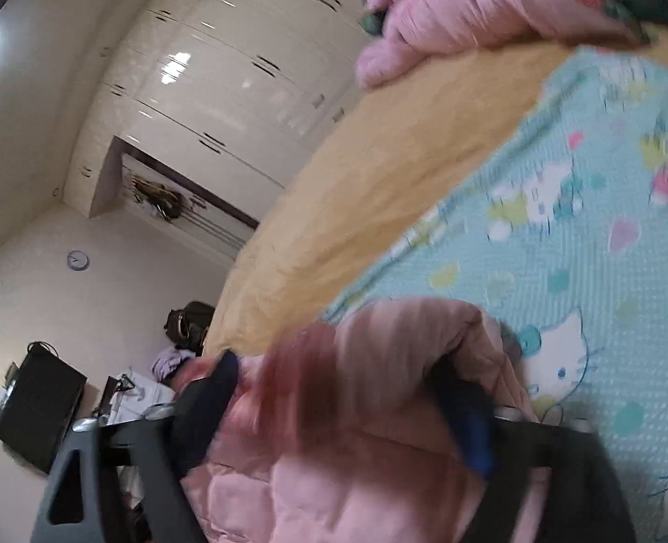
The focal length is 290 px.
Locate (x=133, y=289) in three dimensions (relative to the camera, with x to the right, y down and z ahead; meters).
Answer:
(-1.870, 0.151, 2.200)

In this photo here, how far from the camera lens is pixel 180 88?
1.810 metres

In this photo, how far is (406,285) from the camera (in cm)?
33.4

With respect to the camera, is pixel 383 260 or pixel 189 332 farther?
pixel 189 332

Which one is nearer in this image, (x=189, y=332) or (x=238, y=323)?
(x=238, y=323)

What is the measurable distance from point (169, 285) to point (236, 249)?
921mm

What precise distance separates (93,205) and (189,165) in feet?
4.304

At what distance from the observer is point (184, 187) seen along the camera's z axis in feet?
7.973

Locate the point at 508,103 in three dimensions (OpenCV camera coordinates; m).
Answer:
(0.267, -0.260, 0.326)

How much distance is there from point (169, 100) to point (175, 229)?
1.594 metres

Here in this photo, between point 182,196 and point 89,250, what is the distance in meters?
1.133

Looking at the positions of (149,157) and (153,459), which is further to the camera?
(149,157)

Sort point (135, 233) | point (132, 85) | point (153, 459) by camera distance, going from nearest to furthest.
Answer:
1. point (153, 459)
2. point (132, 85)
3. point (135, 233)

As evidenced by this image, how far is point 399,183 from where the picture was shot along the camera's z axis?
1.593 feet

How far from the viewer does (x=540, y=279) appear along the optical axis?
0.631 feet

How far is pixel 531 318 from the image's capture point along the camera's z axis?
0.186 meters

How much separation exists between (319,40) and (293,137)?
2.948 ft

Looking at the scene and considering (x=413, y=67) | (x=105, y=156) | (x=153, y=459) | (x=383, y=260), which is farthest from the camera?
(x=105, y=156)

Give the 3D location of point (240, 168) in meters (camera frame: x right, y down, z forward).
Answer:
(-0.807, -0.894, 2.296)

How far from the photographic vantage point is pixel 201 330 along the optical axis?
204.0 cm

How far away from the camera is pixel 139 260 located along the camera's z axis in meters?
2.483

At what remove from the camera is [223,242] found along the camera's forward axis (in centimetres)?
313.3

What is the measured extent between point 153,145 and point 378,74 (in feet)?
6.906
